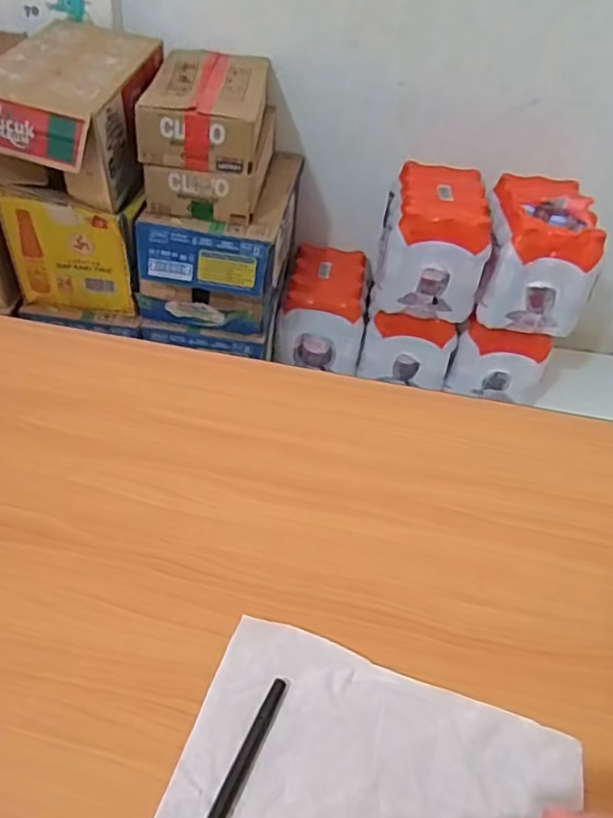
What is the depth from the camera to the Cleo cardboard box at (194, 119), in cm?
127.5
